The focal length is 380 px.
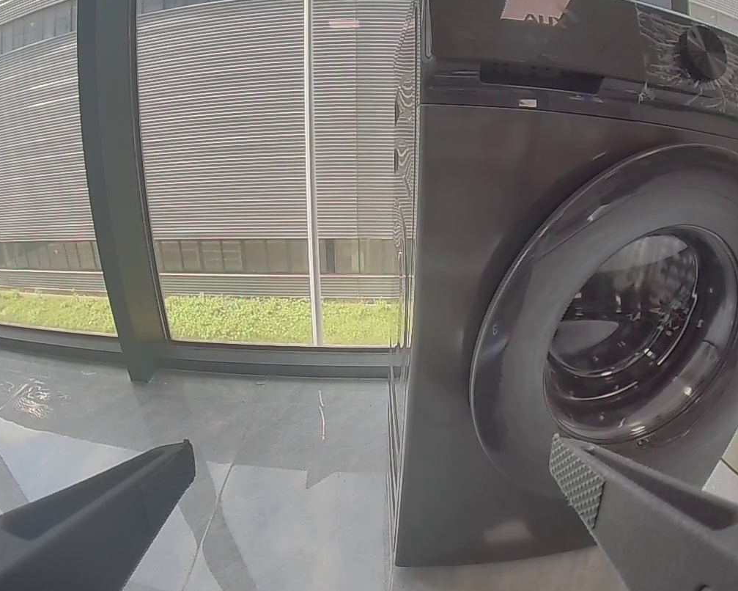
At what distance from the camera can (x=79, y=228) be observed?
3.312 ft

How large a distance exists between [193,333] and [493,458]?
1016 mm

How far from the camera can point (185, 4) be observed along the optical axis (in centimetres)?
76.0

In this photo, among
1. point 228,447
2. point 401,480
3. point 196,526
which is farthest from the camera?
point 228,447

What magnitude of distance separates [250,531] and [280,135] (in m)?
0.906

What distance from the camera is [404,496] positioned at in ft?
1.643

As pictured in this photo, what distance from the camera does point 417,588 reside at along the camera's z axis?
0.560m

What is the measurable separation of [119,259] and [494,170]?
97.7 cm

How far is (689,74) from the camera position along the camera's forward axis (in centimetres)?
26.8

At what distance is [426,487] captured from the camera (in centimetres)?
49.0

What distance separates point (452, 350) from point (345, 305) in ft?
2.372

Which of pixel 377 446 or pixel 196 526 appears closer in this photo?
pixel 196 526

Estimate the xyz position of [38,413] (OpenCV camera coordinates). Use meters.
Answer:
(-0.940, 0.366, 0.859)

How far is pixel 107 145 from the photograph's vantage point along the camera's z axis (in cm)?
79.1

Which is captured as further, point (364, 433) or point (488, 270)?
point (364, 433)

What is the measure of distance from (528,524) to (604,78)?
0.618 m

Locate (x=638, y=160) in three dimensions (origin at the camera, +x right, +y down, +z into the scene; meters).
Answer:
(0.268, -0.127, 0.313)

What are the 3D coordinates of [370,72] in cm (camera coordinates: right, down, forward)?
(0.5, -55.0, 84.6)

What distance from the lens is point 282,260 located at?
41.47 inches

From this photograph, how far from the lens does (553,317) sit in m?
0.380

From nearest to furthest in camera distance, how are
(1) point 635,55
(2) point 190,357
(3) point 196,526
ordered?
(1) point 635,55
(3) point 196,526
(2) point 190,357

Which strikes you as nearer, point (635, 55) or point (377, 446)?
point (635, 55)

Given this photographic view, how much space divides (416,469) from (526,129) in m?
0.418
